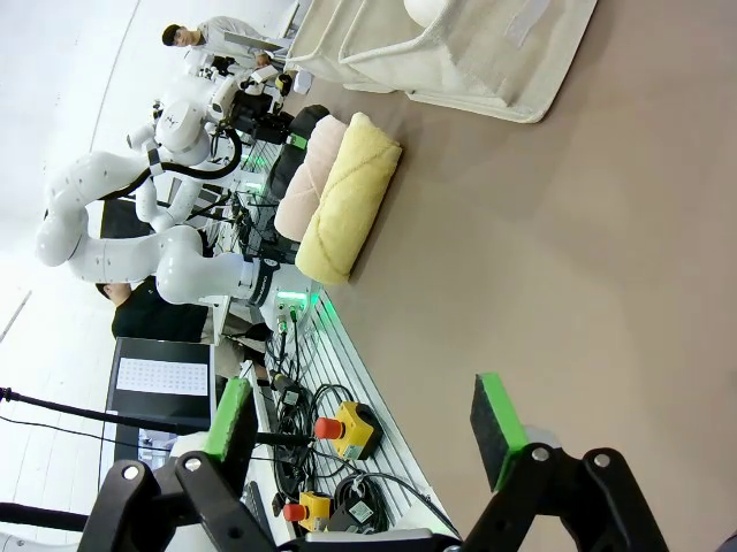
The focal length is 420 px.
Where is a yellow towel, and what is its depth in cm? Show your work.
Location: (364, 167)
Edge pixels: (318, 281), (379, 128)
Apparent size = √((379 − 318)² + (281 − 128)²) = 165 px
True size ≈ 21.8 cm
Depth = focal length × true size ÷ apparent size = 420 × 21.8 ÷ 165 = 55.5 cm
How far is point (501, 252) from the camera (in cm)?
34.2
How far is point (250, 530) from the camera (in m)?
0.074
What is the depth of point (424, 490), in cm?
54.4
